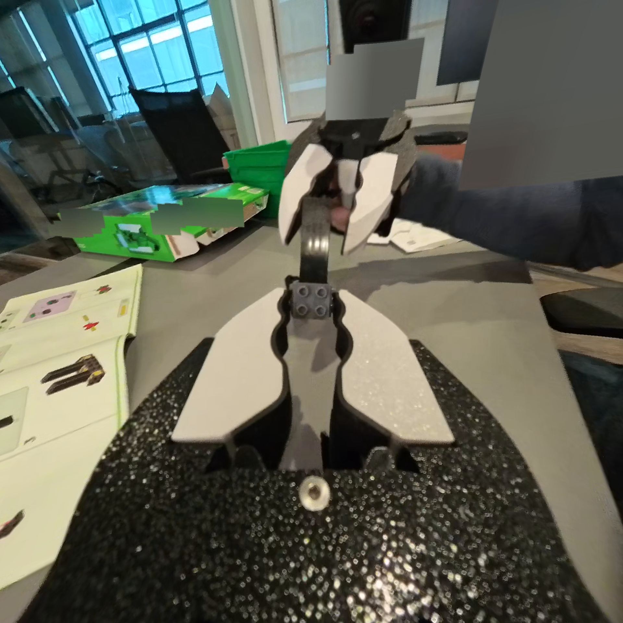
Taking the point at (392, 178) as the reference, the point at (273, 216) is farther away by 38.3 centimetres.
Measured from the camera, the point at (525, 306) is 26.4 centimetres away.
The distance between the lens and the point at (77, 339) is 29.2 centimetres.
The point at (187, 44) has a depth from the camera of 366.1 centimetres.
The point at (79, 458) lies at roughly 18.4 centimetres from the camera.
